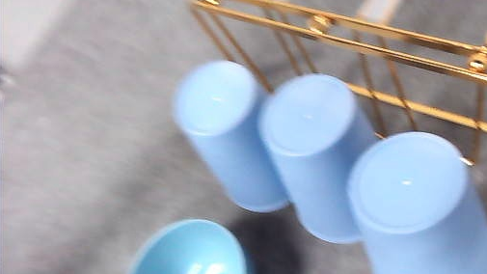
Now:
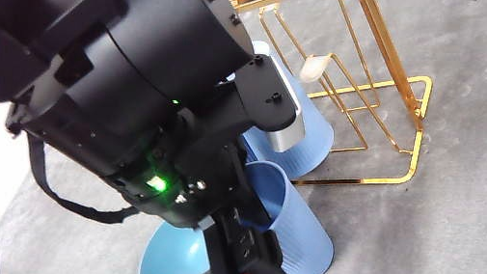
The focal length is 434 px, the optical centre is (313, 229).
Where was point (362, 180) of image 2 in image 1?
hidden
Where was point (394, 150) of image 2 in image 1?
hidden
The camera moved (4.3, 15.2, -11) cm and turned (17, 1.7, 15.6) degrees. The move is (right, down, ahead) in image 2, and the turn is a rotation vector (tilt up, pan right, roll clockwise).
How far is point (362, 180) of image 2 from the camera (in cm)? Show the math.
In image 1: hidden, so can't triangulate
Depth by eye ≈ 43.7 cm
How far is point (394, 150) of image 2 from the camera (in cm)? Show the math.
In image 1: hidden, so can't triangulate
Depth by eye ≈ 43.5 cm
